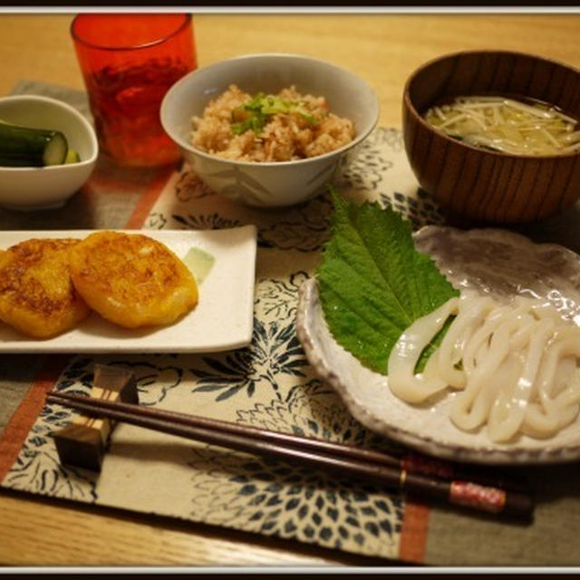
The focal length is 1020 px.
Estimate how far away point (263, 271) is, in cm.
53.7
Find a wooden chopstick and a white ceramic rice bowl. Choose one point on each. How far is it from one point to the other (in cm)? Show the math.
Wooden chopstick: pixel (311, 453), depth ≈ 43.7 cm
White ceramic rice bowl: pixel (269, 81), depth ≈ 60.0 cm
Offset in the image plane ≈ 19.3 cm
Depth offset = 60.0 - 43.7 = 16.3 cm
Distance = √(offset in the image plane² + depth offset²) = √(19.3² + 16.3²) = 25.3 cm
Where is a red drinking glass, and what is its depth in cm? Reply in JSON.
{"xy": [132, 79], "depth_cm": 59.2}
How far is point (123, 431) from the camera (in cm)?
45.5
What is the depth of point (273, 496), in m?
0.432
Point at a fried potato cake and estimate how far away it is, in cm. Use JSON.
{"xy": [131, 279], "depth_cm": 48.7}
